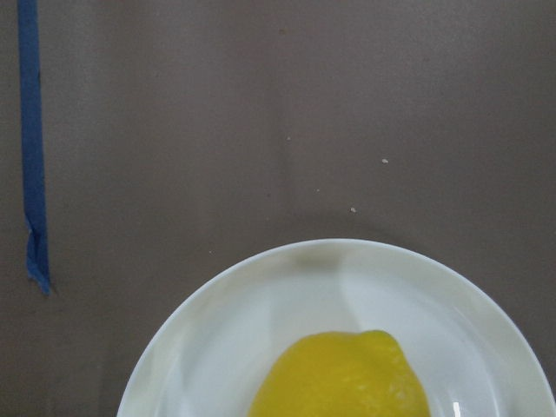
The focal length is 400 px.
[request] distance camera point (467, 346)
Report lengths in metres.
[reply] Roughly 0.182 metres.
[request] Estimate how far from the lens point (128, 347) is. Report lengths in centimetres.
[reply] 18.4 centimetres, roughly.
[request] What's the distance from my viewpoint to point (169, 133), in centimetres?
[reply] Maybe 18.9 centimetres.
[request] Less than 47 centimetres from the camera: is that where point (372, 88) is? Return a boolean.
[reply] true
